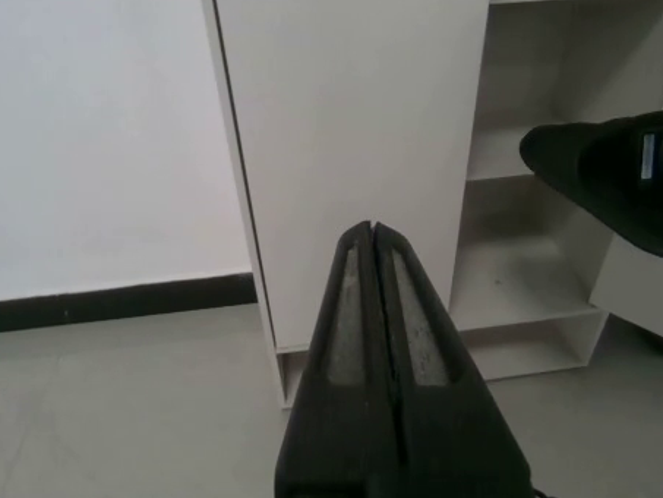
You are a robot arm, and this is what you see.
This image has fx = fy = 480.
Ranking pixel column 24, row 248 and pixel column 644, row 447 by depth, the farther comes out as pixel column 24, row 248.
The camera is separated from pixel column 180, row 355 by 80.8 centimeters.
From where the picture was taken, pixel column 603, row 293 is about 67.1 centimeters away.
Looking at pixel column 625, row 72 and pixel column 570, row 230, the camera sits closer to pixel column 625, row 72.
